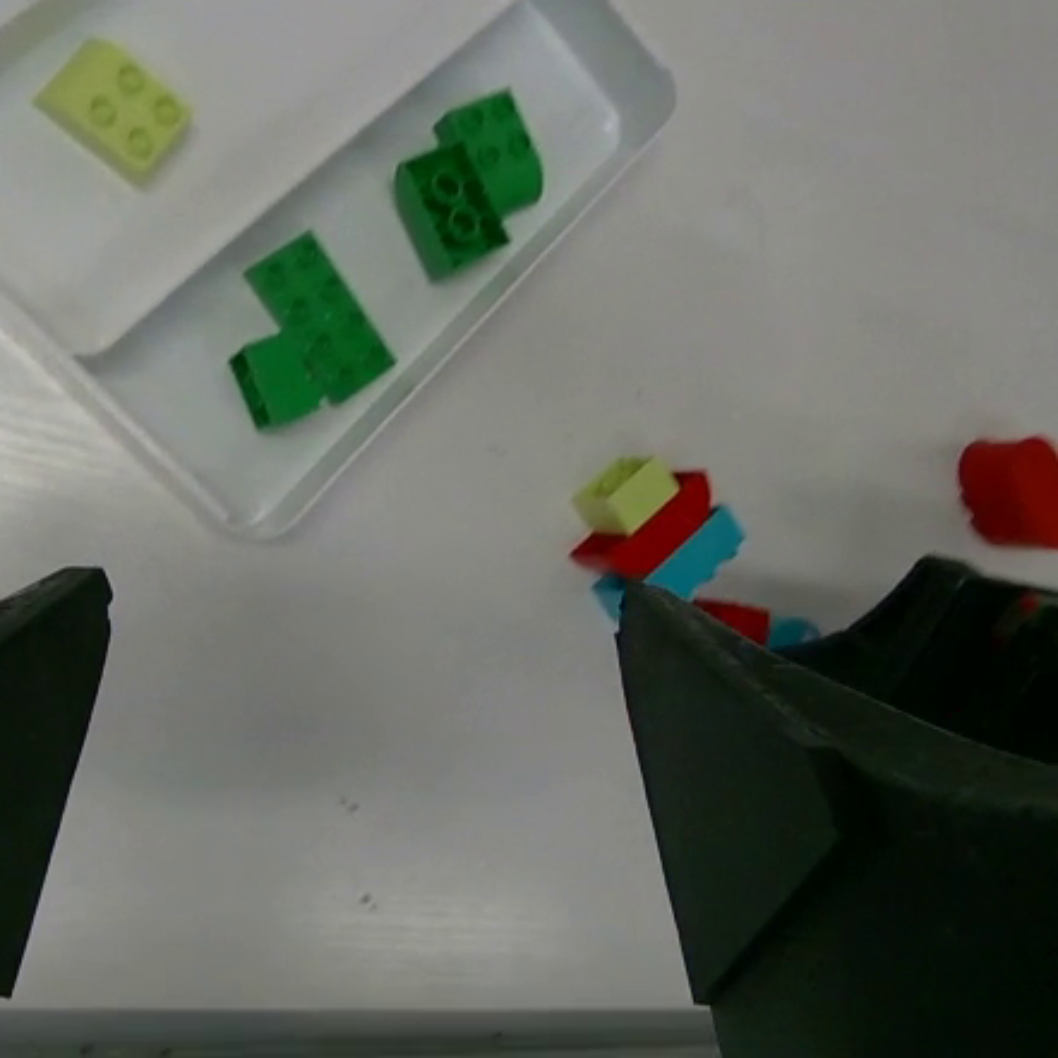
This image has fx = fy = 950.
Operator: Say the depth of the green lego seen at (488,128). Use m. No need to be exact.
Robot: Roughly 0.39 metres
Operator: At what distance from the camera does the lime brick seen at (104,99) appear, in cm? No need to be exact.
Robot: Roughly 33 centimetres
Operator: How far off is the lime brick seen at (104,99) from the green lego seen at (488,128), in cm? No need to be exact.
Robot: Roughly 15 centimetres
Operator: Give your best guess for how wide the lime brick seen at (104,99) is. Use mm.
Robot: Roughly 45 millimetres
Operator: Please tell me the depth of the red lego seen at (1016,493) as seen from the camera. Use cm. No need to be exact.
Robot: Roughly 48 centimetres
